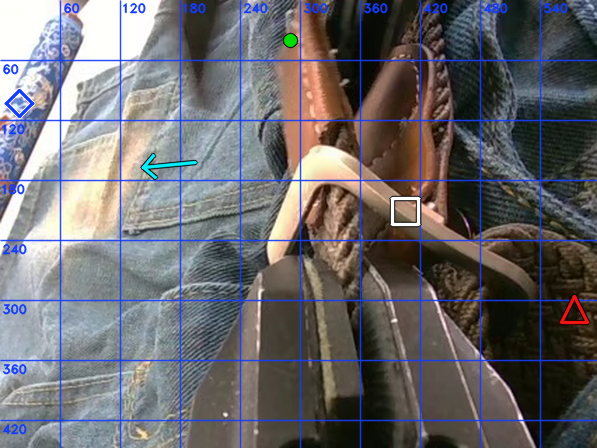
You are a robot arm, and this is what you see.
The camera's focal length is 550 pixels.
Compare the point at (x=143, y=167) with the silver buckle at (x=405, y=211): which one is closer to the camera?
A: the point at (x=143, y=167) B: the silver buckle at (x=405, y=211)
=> B
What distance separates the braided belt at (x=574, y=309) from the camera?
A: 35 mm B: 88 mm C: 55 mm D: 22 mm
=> B
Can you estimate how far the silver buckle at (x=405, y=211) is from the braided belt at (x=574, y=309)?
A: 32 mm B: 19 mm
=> A
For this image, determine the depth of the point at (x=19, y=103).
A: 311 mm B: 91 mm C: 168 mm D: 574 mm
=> D
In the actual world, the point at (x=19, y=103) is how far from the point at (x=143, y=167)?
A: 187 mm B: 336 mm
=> B
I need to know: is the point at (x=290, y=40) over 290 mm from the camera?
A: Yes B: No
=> B
